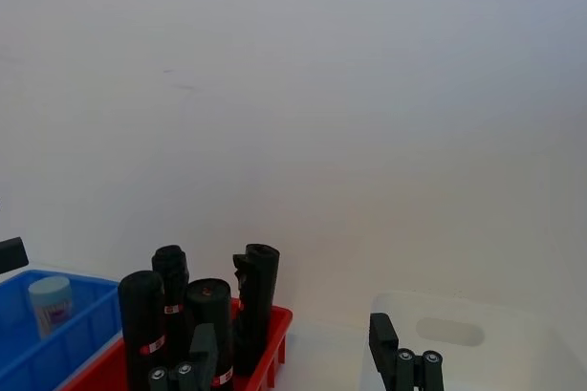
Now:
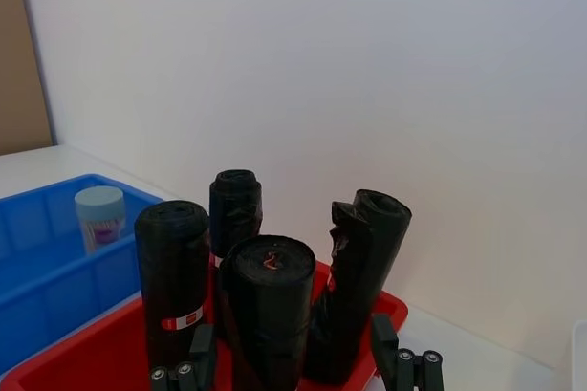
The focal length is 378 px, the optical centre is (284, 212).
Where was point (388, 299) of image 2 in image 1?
[278, 310]
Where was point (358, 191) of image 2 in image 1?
[247, 245]
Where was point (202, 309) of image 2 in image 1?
[163, 337]
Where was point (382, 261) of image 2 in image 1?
[268, 284]
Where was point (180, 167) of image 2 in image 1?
[102, 252]
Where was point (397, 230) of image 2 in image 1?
[272, 264]
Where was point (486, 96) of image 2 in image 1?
[311, 177]
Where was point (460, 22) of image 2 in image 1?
[288, 138]
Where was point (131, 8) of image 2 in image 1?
[46, 131]
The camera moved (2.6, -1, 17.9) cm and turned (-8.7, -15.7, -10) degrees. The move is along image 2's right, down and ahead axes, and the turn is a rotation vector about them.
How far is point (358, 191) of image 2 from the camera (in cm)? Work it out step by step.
In image 1: (247, 245)
Lens distortion: small
Without the rotation = (247, 245) rotated by (8.7, 15.7, 10) degrees = (351, 190)
Parallax in x = 351 - 358 = -7 px, too small to triangulate
Depth: about 28.0 cm
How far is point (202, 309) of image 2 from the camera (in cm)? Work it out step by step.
In image 1: (163, 337)
Lens distortion: small
Without the rotation = (163, 337) rotated by (8.7, 15.7, 10) degrees = (259, 259)
Parallax in x = 259 - 202 = 57 px
Pixels from centre = 259 - 284 = -25 px
Depth = (focal length * move right - pixels from centre * move ahead) / parallax = (378 * 2.6 - (-25) * 17.9) / 57 = (982.8 - (-447.5)) / 57 = 1430.3 / 57 = 25.1 cm
